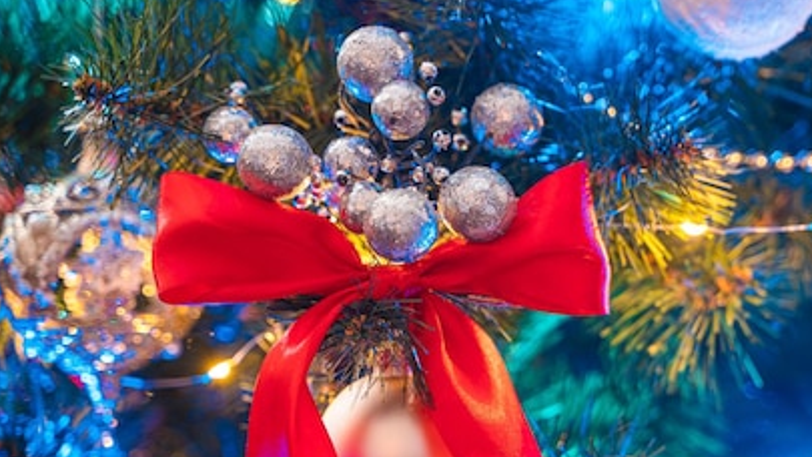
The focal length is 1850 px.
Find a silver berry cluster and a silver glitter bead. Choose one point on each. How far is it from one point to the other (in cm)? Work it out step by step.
Silver berry cluster: pixel (385, 151), depth ≈ 68.7 cm
Silver glitter bead: pixel (275, 161), depth ≈ 64.1 cm
Gap in the image plane ≈ 3.3 cm
Depth gap = 68.7 - 64.1 = 4.6 cm
Distance = √(gap in the image plane² + depth gap²) = √(3.3² + 4.6²) = 5.7 cm
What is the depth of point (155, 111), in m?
0.67
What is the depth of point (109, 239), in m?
0.80
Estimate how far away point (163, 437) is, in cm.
88.2
